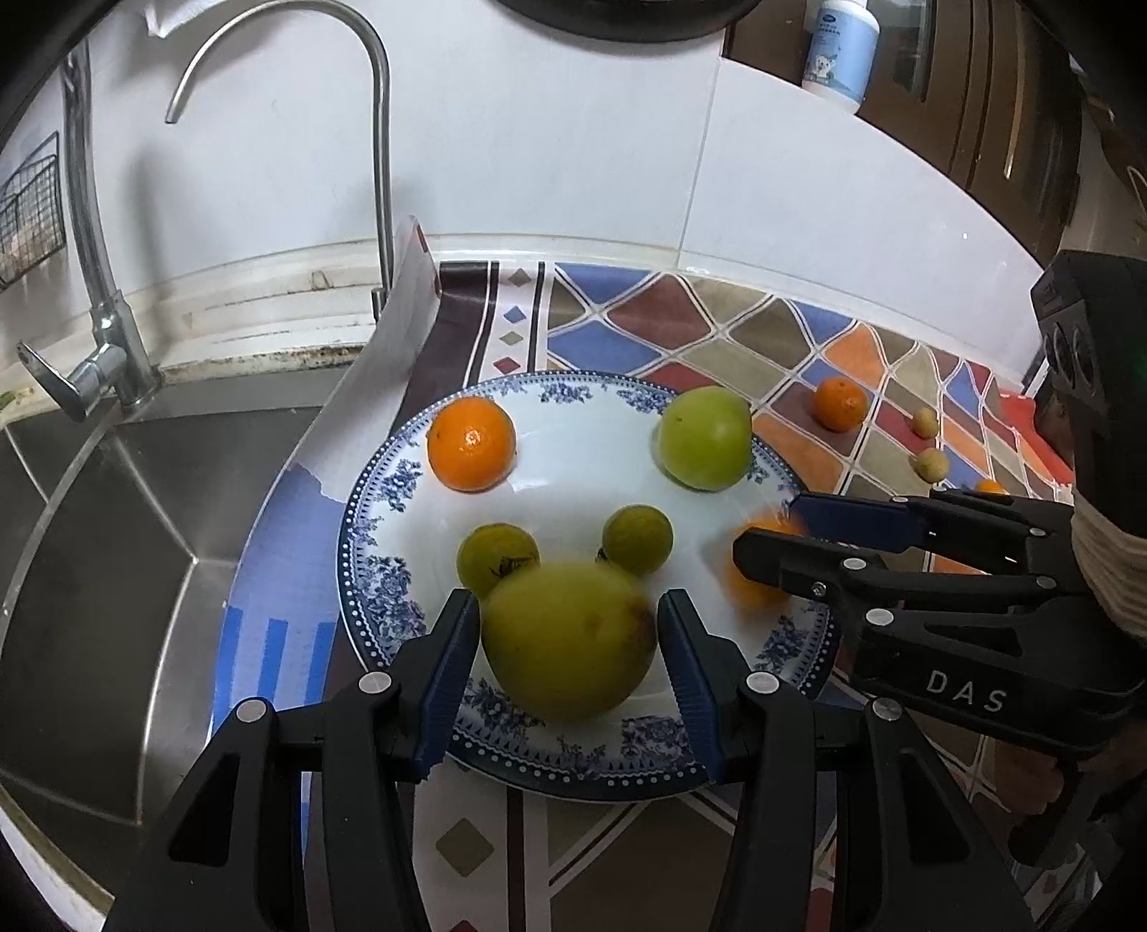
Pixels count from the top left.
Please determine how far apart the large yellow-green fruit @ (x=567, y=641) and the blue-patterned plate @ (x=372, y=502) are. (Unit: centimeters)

~11.4 cm

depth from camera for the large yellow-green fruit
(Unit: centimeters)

~10.3 cm

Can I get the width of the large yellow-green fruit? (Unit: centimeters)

~4.7 cm

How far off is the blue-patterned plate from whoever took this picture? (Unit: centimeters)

~17.4 cm

